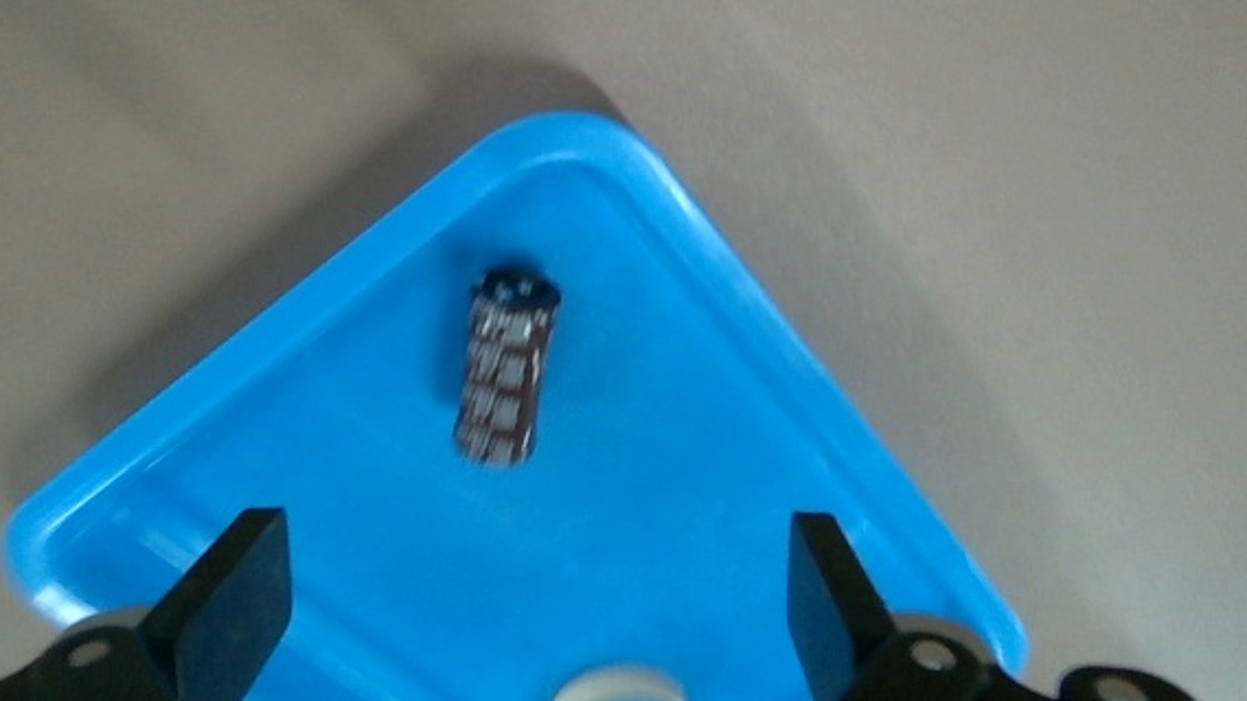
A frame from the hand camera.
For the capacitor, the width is 2.4 centimeters.
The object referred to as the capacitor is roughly 6.6 centimeters long.
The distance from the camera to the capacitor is 26.8 centimeters.
